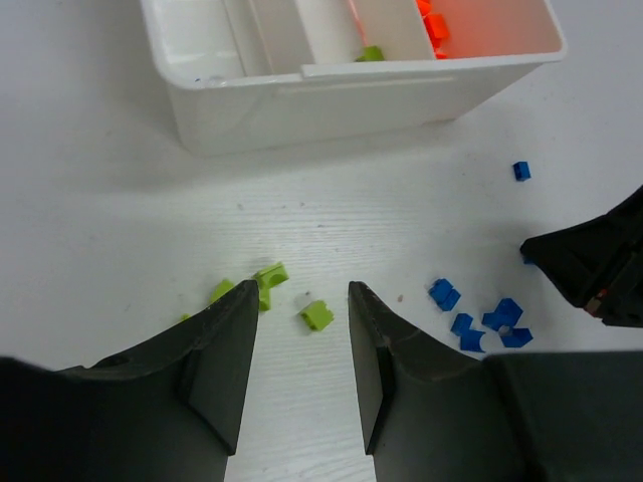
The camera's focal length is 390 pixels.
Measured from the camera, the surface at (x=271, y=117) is 22.2 centimetres away.
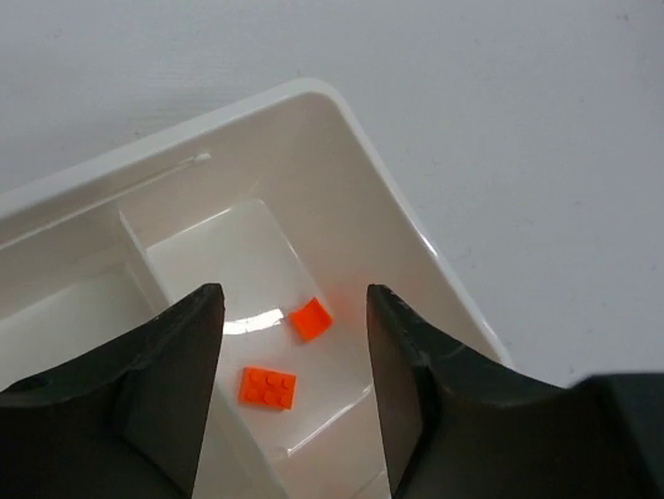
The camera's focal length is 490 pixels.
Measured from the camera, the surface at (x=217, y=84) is 27.5 centimetres away.
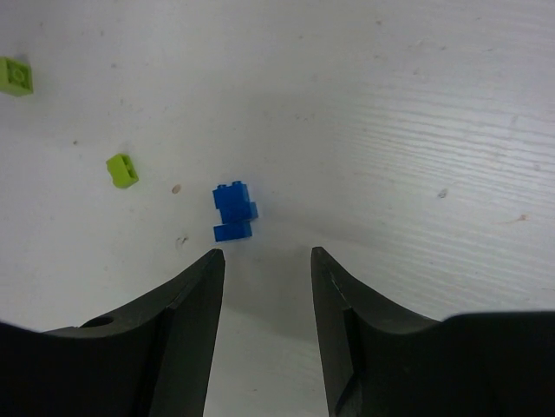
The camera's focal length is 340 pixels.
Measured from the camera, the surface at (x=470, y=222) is 14.7 centimetres away.
